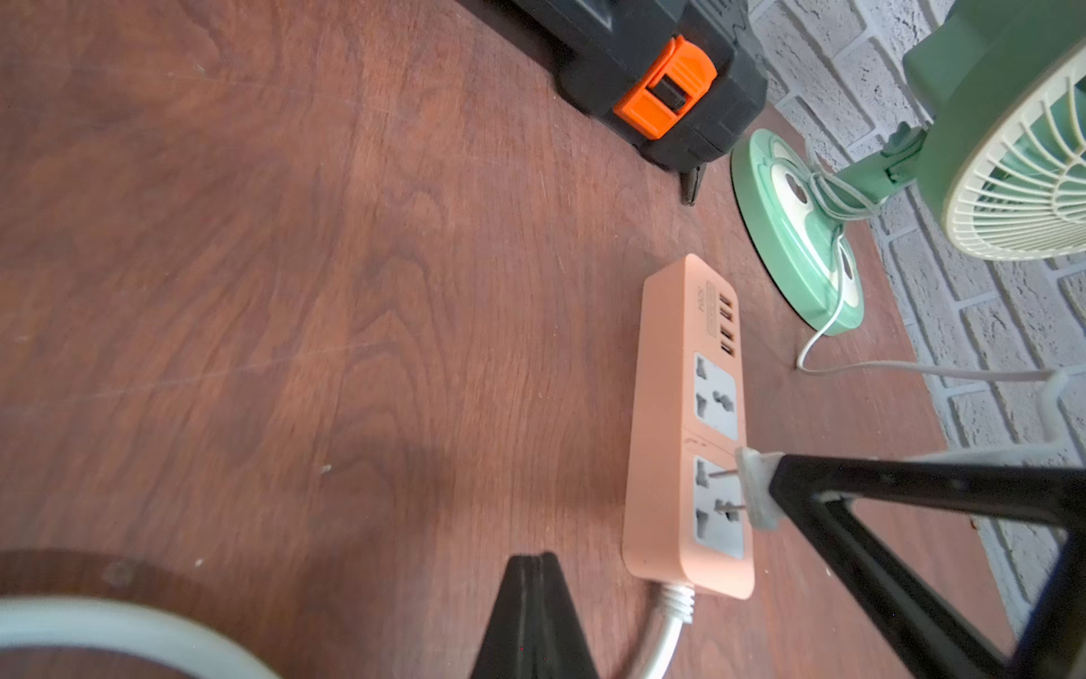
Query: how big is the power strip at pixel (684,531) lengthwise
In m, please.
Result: 0.143
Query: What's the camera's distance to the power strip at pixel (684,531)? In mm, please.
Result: 145
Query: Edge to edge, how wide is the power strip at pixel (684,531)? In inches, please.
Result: 2.1
